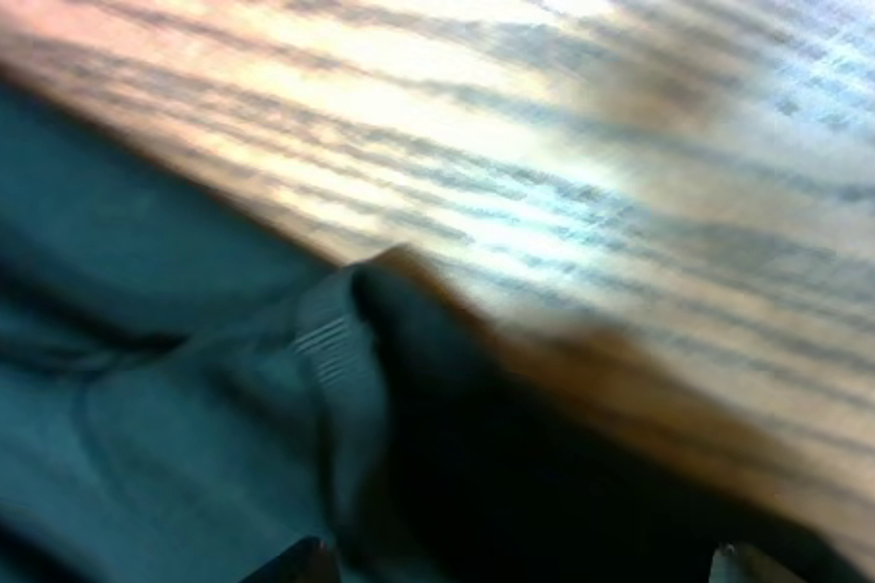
(1) gripper pushed 10 cm where it points... still short of the black garment at (199, 398)?
[A] No [B] Yes
Solution: [A]
(2) The black garment at (199, 398) is to the right of the end effector, true?
[A] No [B] Yes
Solution: [A]
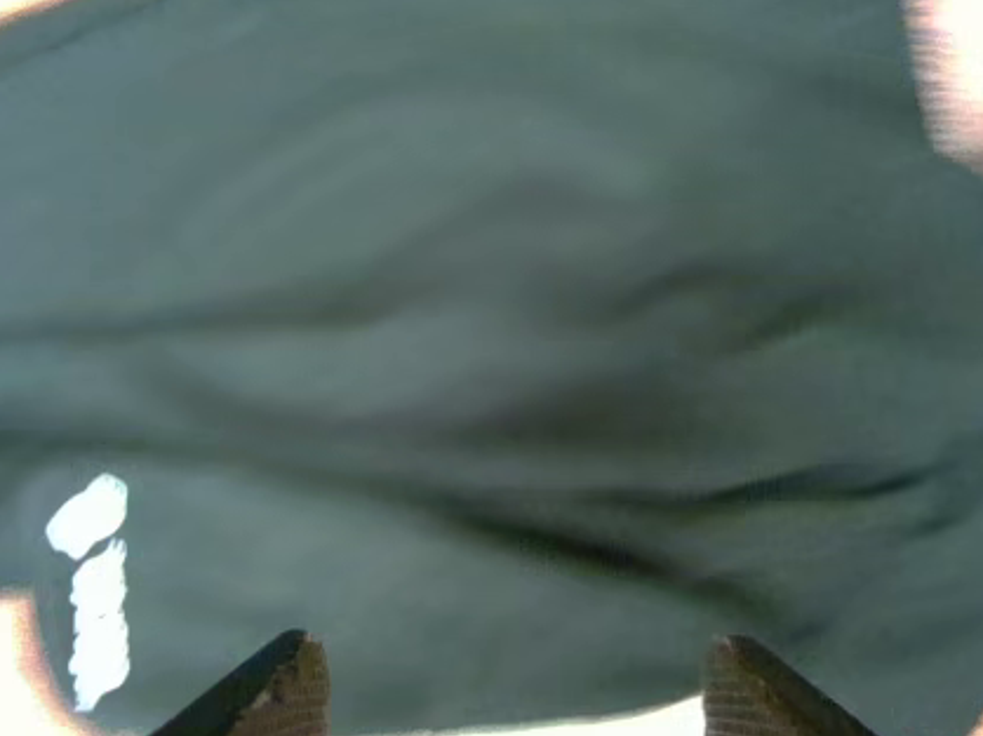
(3) gripper pushed 10 cm where it points... still short of the black garment at (570, 365)?
[A] Yes [B] No
Solution: [A]
(4) The black garment at (570, 365) is to the right of the end effector, true?
[A] Yes [B] No
Solution: [A]
